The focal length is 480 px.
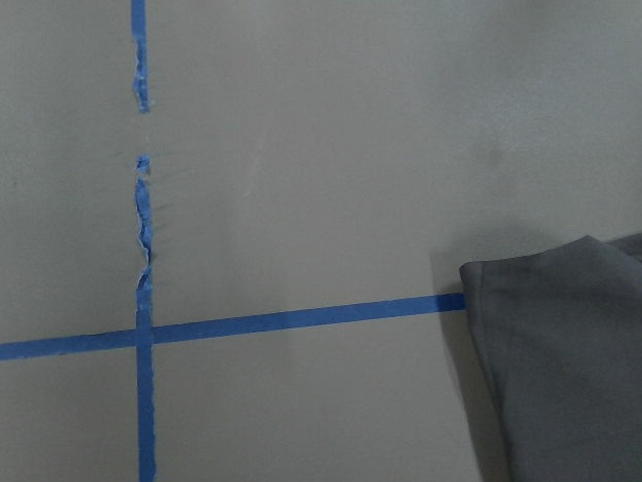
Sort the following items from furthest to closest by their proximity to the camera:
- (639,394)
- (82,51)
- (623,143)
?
(82,51) → (623,143) → (639,394)

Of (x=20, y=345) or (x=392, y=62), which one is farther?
(x=392, y=62)

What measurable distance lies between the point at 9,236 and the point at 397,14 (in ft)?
0.962

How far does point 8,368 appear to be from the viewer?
0.280m

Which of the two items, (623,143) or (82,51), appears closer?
(623,143)

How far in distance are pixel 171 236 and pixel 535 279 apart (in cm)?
22.2

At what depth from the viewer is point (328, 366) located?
0.908ft

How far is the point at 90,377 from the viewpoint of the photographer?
0.278 metres

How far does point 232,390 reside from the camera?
275 mm

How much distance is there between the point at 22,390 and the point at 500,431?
27.6 centimetres

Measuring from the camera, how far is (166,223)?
0.298m

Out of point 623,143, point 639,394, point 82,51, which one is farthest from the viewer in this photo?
point 82,51

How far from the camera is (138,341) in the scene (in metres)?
0.282

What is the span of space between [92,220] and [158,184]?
0.151 ft

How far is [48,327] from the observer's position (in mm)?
285

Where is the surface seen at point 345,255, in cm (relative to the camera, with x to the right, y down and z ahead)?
(1.5, 0.9, 29.1)

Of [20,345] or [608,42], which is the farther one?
[608,42]

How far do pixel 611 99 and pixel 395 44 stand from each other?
0.481 feet

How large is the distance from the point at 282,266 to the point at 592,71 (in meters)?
0.244

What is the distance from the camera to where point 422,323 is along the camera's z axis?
0.281m

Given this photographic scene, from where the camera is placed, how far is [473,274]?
11.28 inches

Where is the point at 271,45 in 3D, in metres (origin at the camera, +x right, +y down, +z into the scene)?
(-0.033, -0.133, 0.325)

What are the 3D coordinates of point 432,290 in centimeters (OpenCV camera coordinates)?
(6.7, 3.0, 28.6)
